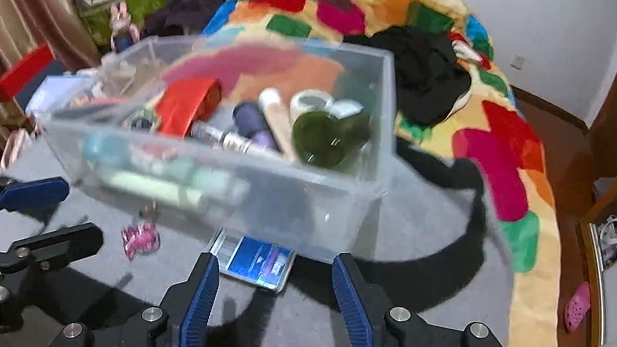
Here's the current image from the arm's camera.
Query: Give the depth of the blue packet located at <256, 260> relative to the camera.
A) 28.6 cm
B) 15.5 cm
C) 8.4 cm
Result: B) 15.5 cm
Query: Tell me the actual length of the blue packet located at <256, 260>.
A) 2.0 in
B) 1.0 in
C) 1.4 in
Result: A) 2.0 in
